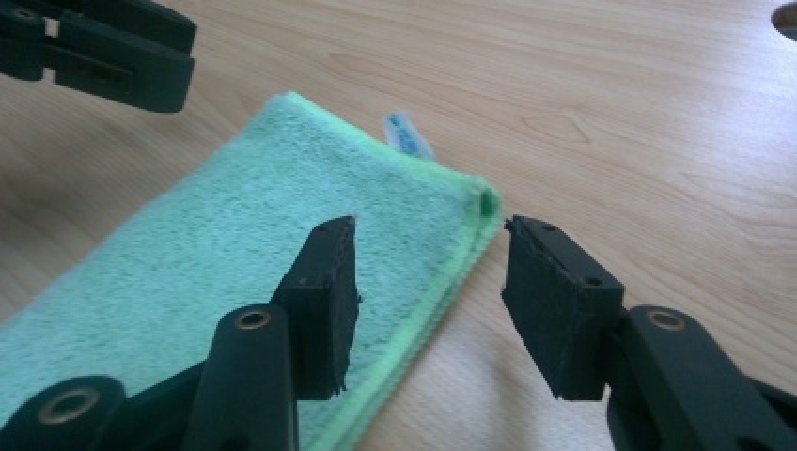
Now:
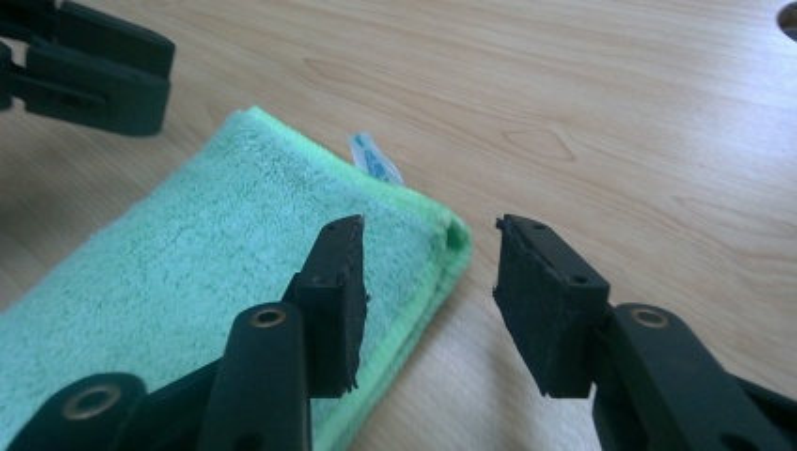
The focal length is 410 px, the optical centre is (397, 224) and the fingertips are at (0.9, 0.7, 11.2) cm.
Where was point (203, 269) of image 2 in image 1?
[250, 236]
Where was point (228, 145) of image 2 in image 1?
[267, 126]
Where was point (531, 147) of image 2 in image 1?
[548, 131]
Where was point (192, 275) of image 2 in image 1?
[239, 241]
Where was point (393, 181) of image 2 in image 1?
[426, 157]
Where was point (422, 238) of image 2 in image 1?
[456, 204]
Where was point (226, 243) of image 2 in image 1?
[269, 213]
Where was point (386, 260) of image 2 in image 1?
[422, 225]
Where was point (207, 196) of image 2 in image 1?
[250, 172]
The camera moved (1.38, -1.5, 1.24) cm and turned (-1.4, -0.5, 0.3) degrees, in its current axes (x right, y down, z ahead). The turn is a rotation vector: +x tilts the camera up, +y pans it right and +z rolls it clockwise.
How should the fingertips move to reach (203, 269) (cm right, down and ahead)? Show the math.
Match in image 1: (250, 236)
Lens distortion: small
Without the rotation = (250, 236) rotated by (1.4, 0.5, -0.3) degrees = (254, 227)
Disparity in x = 254 - 203 = 51 px
Pixels from centre = 254 - 397 = -143 px
Depth = (focal length * move right - pixels from centre * move ahead) / disparity = (410 * 1.38 - (-143) * 1.24) / 51 = (565.8 - (-177.32)) / 51 = 743.12 / 51 = 14.6 cm
Right of the camera = (x - centre x) * depth / focal length = (203 - 397) * 14.6 / 410 = -6.9 cm
Down from the camera = (y - centre y) * depth / focal length = (269 - 224) * 14.6 / 410 = 1.6 cm
Offset = (right, down, depth) - fingertips = (-6.9, 1.6, 14.6) - (0.9, 0.7, 11.2) = (-7.8, 0.9, 3.4) cm
Between the fingers? no
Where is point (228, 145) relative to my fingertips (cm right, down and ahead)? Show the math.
Match in image 1: (267, 126)
Lens distortion: small
Without the rotation = (267, 126) rotated by (1.4, 0.5, -0.3) degrees = (270, 116)
Disparity in x = 270 - 228 = 42 px
Pixels from centre = 270 - 397 = -127 px
Depth = (focal length * move right - pixels from centre * move ahead) / disparity = (410 * 1.38 - (-127) * 1.24) / 42 = (565.8 - (-157.48)) / 42 = 723.28 / 42 = 17.2 cm
Right of the camera = (x - centre x) * depth / focal length = (228 - 397) * 17.2 / 410 = -7.1 cm
Down from the camera = (y - centre y) * depth / focal length = (145 - 224) * 17.2 / 410 = -3.3 cm
Offset = (right, down, depth) - fingertips = (-7.1, -3.3, 17.2) - (0.9, 0.7, 11.2) = (-8.0, -4.0, 6.0) cm
Between the fingers? no
